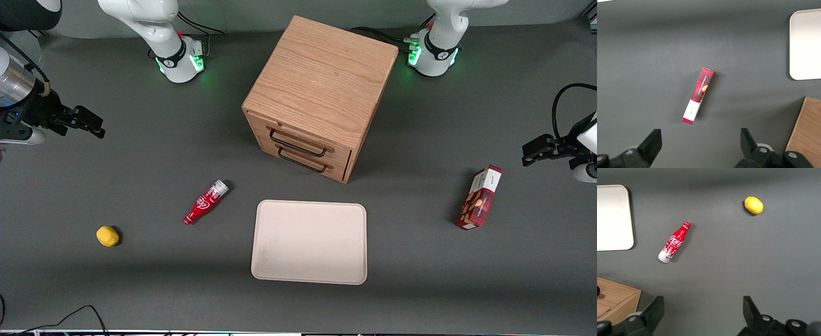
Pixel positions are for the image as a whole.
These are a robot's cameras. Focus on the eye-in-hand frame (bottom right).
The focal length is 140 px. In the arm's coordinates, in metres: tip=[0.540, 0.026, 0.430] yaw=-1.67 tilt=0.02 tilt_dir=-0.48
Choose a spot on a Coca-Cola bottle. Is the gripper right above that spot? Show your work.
Coca-Cola bottle: at (674, 242)
Spot straight below the gripper: (708, 253)
Gap right in the image ≈ -0.136 m
Gap up in the image ≈ 0.056 m
Image right, in the arm's axes = (cos(yaw), sin(yaw)) = (cos(-1.67), sin(-1.67)) = (-0.099, -0.995)
Image up, in the arm's axes = (-sin(yaw), cos(yaw)) = (0.995, -0.099)
Move = gap right × image right + gap up × image up = -0.136 × (-0.099, -0.995) + 0.056 × (0.995, -0.099) = (0.069, 0.130) m
Target = tip + move = (0.540, 0.026) + (0.069, 0.130) = (0.609, 0.156) m
Distance to move = √(0.069² + 0.130²) = 0.147 m
Lined up (within 0.02 m)? 0.147 ≥ 0.02, so no
